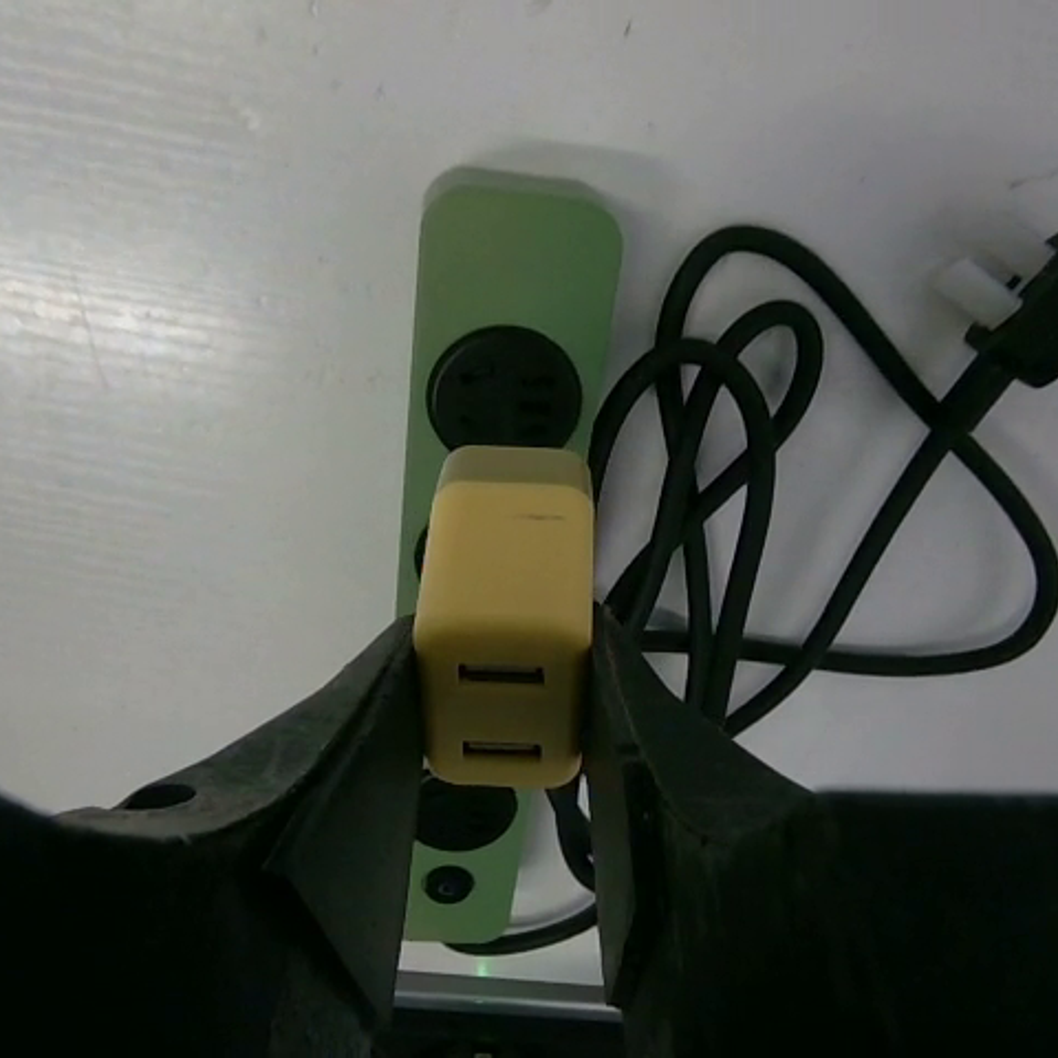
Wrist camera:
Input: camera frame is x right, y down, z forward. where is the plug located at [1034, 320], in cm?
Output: (12.0, -4.9, 20.6)
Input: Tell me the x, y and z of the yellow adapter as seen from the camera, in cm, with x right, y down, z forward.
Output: (-0.4, 0.3, 13.2)
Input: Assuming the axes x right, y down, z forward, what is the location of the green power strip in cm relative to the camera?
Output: (-0.3, -6.1, 19.4)
